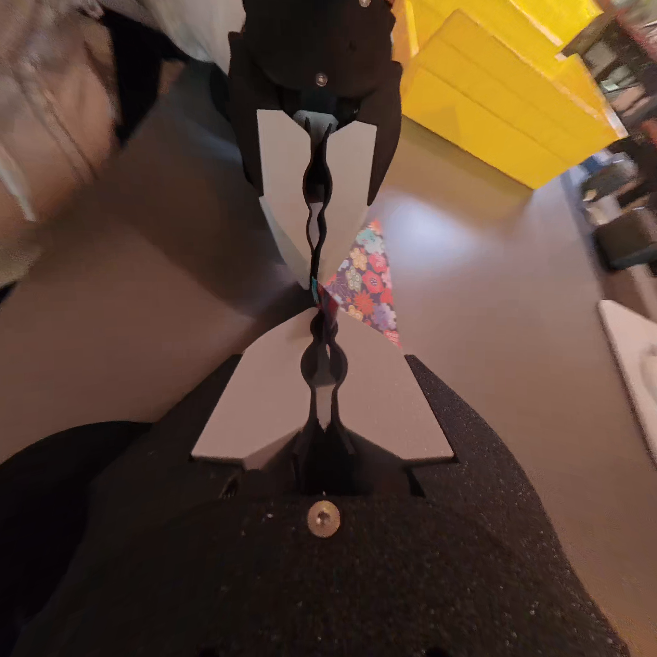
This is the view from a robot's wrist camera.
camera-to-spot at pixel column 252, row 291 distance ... 185 millimeters
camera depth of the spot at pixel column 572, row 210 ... 470 millimeters
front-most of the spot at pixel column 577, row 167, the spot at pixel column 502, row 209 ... the spot at pixel column 502, row 209
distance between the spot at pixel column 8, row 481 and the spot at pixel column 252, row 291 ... 133 millimeters
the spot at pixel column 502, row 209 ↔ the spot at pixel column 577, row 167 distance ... 382 millimeters
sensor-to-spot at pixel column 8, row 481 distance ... 100 millimeters
